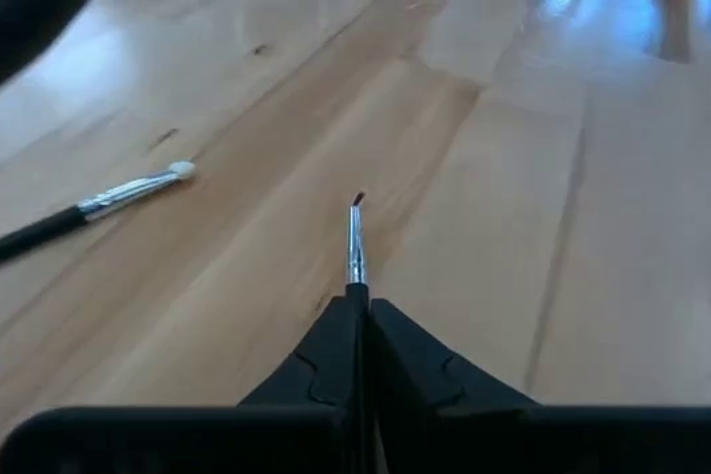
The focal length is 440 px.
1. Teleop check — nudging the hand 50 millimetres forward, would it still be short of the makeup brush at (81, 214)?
No.
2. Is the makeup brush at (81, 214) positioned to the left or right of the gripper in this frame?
left
